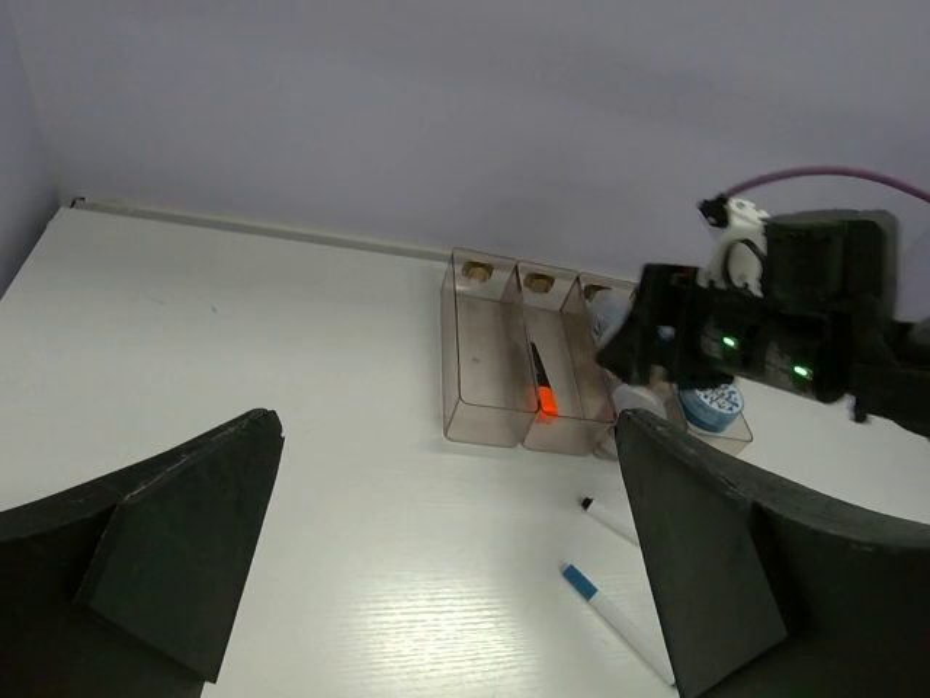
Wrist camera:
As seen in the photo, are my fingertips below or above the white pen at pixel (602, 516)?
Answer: above
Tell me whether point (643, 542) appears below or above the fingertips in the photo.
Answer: below
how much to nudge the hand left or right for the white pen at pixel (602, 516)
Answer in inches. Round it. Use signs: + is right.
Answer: +5
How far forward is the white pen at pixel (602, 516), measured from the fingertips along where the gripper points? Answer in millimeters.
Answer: 138
